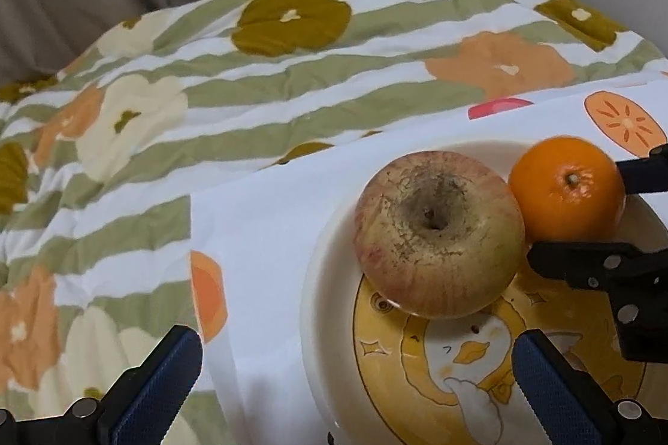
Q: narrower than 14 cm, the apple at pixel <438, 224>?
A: yes
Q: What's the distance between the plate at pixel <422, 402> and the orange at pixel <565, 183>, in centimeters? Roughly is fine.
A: approx 11 cm
